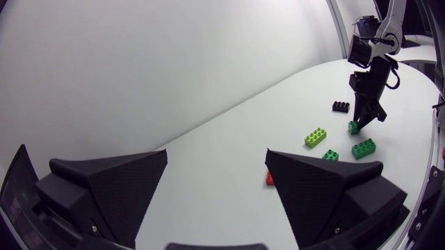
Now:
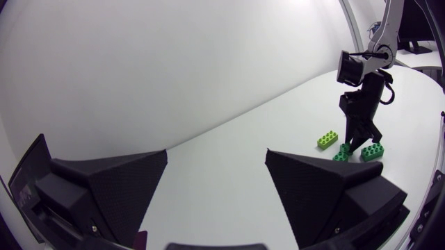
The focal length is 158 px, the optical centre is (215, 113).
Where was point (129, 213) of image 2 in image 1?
on the gripper
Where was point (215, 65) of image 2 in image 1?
[197, 61]
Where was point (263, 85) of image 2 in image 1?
[247, 80]
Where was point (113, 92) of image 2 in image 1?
[94, 93]
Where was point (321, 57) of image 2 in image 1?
[307, 52]
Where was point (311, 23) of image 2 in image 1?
[297, 17]
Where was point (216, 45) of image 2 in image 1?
[198, 41]
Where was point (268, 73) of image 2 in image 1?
[252, 68]
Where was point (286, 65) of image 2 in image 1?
[271, 60]
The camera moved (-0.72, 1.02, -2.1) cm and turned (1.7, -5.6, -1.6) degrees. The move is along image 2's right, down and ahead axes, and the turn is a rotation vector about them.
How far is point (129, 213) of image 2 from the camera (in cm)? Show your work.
In image 1: it moves with the camera, so can't triangulate
Estimated depth ~ 6.2 cm
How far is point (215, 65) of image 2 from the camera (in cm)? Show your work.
In image 1: (197, 61)
Lens distortion: small
With the camera's turn undone = (197, 61) rotated by (-1.7, 5.6, 1.6) degrees = (214, 66)
Disparity in x = 214 - 215 = -1 px, too small to triangulate
Estimated depth ~ 76.9 cm
